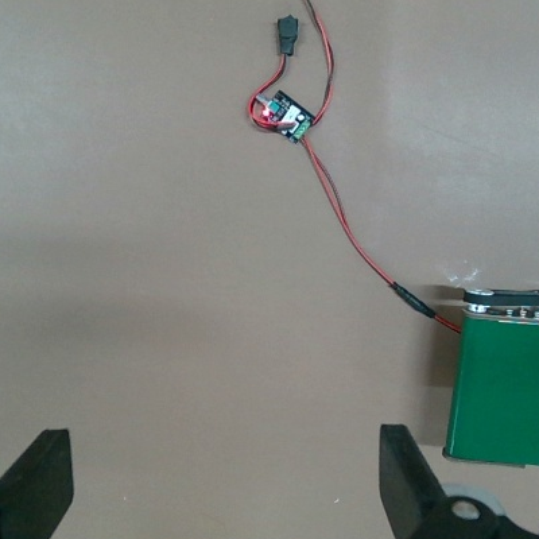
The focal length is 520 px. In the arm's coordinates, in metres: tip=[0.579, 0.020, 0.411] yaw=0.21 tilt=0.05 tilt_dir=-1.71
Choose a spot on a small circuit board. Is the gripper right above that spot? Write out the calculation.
Small circuit board: pixel (294, 120)
Spot straight below the gripper: (258, 248)
Offset right in the picture ≈ 0.041 m
Offset up in the picture ≈ 0.138 m
Picture right, in the arm's axes = (cos(yaw), sin(yaw)) = (cos(0.21), sin(0.21)) = (0.978, 0.208)
Picture up, in the arm's axes = (-sin(yaw), cos(yaw)) = (-0.208, 0.978)
Move = offset right · picture right + offset up · picture up = 0.041 · (0.978, 0.208) + 0.138 · (-0.208, 0.978) = (0.011, 0.143) m
New position = tip + move = (0.579, 0.020) + (0.011, 0.143) = (0.590, 0.163) m
Length of the move = √(0.011² + 0.143²) = 0.143 m
Lined up (within 0.02 m)? 0.143 ≥ 0.02, so no
